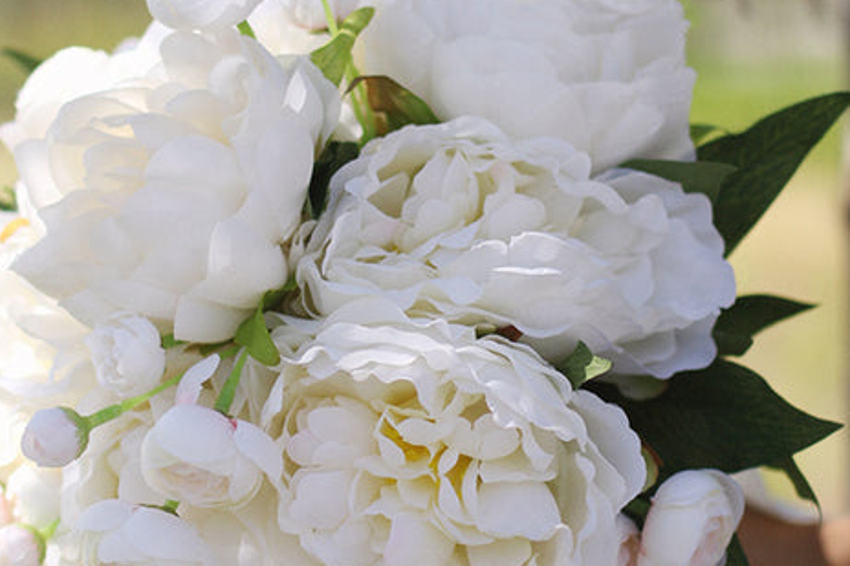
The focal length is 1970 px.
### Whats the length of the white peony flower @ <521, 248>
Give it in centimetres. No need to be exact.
roughly 12 cm

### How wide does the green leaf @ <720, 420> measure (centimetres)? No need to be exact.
roughly 3 cm

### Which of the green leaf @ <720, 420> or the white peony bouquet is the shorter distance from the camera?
the white peony bouquet

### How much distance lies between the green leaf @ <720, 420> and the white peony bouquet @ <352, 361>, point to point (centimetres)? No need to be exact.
roughly 14 cm

